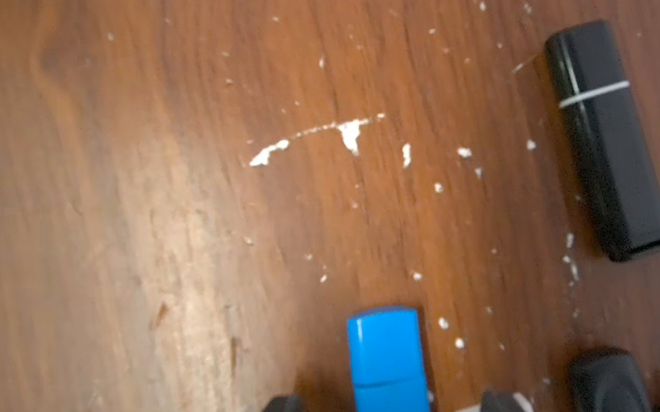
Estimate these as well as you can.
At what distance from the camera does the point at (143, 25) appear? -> 11.5cm.
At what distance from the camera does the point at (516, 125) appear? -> 11.1cm.
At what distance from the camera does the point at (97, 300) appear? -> 11.2cm.
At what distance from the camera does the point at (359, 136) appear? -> 11.2cm.
